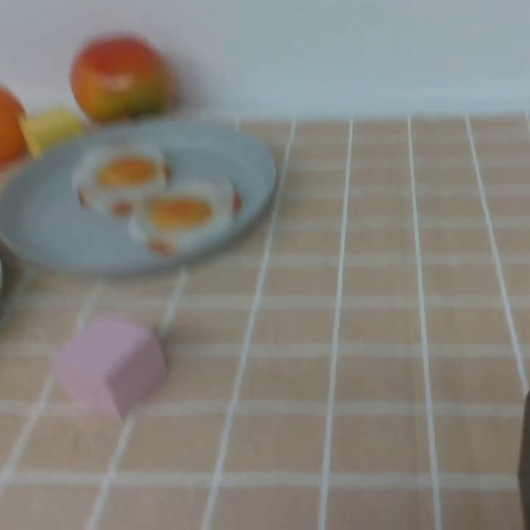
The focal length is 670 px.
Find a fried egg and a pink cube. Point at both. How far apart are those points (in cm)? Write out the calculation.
Fried egg: at (121, 174), depth ≈ 48.8 cm
Pink cube: at (111, 361), depth ≈ 30.8 cm
Difference across the image ≈ 12.7 cm
Depth difference = 48.8 − 30.8 = 18.0 cm
Total distance = √(difference across the image² + depth difference²) = √(12.7² + 18.0²) = 22.0 cm
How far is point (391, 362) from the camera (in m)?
0.348
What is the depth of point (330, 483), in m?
0.293
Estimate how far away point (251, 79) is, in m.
0.582
